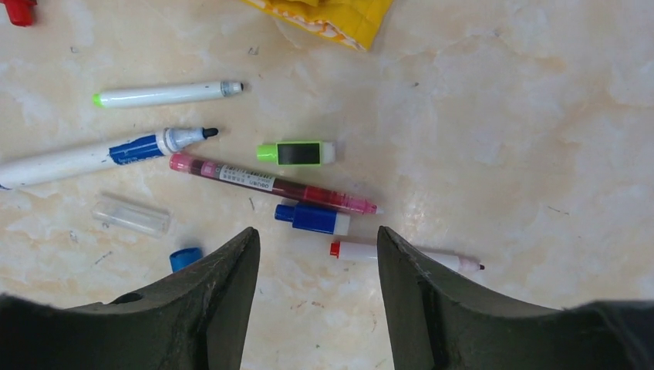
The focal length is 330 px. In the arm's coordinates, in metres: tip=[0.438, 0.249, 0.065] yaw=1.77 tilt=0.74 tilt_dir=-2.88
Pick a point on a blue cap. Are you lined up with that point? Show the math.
Blue cap: pixel (314, 219)
Going straight down, the gripper lands at: (322, 218)
Offset right in the picture ≈ -0.005 m
Offset up in the picture ≈ 0.000 m
Picture right, in the arm's axes = (cos(yaw), sin(yaw)) = (cos(1.77), sin(1.77)) = (-0.198, 0.980)
Picture up, in the arm's axes = (-sin(yaw), cos(yaw)) = (-0.980, -0.198)
Move = offset right × picture right + offset up × picture up = -0.005 × (-0.198, 0.980) + 0.000 × (-0.980, -0.198) = (0.001, -0.005) m
Goal = tip + move = (0.438, 0.249) + (0.001, -0.005) = (0.439, 0.244) m
Length of the move = √(0.001² + (-0.005)²) = 0.005 m
Lined up (within 0.02 m)? 0.005 < 0.02, so yes
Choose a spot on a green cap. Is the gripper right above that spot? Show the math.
Green cap: pixel (266, 150)
Going straight down, the gripper lands at: (322, 218)
Offset right in the picture ≈ -0.031 m
Offset up in the picture ≈ 0.036 m
Picture right, in the arm's axes = (cos(yaw), sin(yaw)) = (cos(1.77), sin(1.77)) = (-0.198, 0.980)
Picture up, in the arm's axes = (-sin(yaw), cos(yaw)) = (-0.980, -0.198)
Move = offset right × picture right + offset up × picture up = -0.031 × (-0.198, 0.980) + 0.036 × (-0.980, -0.198) = (-0.029, -0.038) m
Goal = tip + move = (0.438, 0.249) + (-0.029, -0.038) = (0.409, 0.211) m
Length of the move = √((-0.029)² + (-0.038)²) = 0.048 m
Lined up (within 0.02 m)? 0.048 ≥ 0.02, so no
